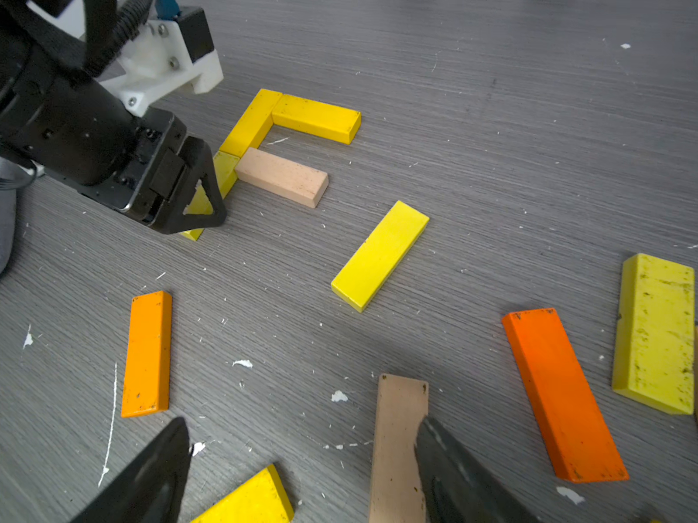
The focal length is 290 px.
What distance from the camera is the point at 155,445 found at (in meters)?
0.072

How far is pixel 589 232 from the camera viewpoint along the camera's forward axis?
9.73 inches

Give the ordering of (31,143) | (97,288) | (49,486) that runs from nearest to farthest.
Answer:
(31,143) → (49,486) → (97,288)

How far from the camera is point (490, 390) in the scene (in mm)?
204

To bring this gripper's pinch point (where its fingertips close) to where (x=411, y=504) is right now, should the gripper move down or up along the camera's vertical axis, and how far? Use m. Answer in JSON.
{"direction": "down", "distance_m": 0.075}

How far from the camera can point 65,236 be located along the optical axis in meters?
0.273

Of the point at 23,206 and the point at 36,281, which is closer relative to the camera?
the point at 36,281

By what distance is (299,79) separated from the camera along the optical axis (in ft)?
1.139

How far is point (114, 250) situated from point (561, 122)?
0.437 m

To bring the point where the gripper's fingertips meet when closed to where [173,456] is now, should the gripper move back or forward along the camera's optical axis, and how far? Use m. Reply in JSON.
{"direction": "back", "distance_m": 0.018}

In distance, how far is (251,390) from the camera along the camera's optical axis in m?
0.207

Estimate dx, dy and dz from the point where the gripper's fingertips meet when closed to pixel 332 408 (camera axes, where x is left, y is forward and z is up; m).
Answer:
(0.000, 0.107, -0.043)

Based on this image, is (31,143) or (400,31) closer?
(31,143)

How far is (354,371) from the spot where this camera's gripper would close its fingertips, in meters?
0.119

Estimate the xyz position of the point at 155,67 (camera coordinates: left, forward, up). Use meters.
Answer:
(0.129, 0.180, 0.121)

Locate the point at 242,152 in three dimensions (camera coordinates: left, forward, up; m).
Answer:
(0.109, 0.283, 0.102)

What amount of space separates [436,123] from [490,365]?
212mm

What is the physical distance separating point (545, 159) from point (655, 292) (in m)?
0.122

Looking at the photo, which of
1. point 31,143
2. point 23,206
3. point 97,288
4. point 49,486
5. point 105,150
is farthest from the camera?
point 23,206

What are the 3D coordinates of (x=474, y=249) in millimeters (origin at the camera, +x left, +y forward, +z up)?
(-96, 245, 8)

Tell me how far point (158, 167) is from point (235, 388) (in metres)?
0.153

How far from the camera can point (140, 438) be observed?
0.196m

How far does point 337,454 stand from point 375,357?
6.4 centimetres

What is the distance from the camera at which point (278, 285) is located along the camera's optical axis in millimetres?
240

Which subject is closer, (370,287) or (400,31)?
(370,287)

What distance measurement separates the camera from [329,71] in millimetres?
349

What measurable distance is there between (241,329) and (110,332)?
12.1 cm
